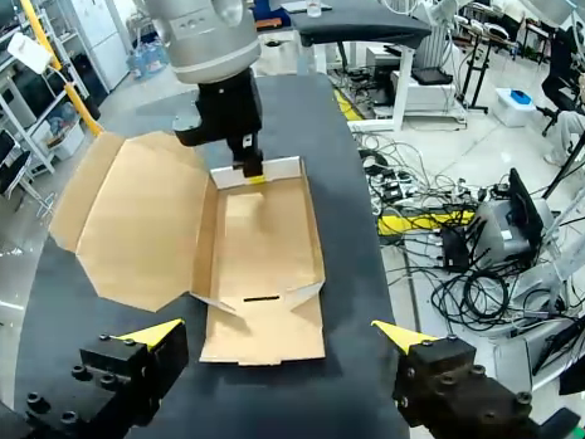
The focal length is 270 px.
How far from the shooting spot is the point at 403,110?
150.0 centimetres

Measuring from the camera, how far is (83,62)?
94.31 inches

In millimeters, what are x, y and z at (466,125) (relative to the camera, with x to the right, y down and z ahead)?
(1358, -744, 1659)

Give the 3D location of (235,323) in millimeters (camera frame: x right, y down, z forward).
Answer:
(-66, 123, 292)

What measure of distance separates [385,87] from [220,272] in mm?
1894

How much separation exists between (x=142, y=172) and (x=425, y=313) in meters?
1.000

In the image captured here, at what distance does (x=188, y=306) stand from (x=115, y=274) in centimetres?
11.7

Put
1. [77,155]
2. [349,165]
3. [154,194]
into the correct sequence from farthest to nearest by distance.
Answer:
[77,155] > [349,165] > [154,194]

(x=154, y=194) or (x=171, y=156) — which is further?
(x=171, y=156)

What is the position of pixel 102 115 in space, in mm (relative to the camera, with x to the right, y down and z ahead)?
(-2444, -1401, 2620)

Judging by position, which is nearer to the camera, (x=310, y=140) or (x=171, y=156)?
(x=171, y=156)

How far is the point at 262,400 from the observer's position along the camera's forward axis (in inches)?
9.47

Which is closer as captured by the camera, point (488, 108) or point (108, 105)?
point (488, 108)

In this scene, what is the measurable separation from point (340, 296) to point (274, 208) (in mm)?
158

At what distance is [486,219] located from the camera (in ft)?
2.837

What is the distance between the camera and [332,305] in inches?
11.75

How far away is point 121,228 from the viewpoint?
0.812 ft

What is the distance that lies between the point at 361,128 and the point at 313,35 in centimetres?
75.4

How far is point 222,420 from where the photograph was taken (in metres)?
0.227

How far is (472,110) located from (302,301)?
2.381 m

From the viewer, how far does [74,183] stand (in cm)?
22.4

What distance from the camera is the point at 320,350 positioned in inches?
10.25

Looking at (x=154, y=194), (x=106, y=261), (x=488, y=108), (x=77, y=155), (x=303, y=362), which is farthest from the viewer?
(x=77, y=155)
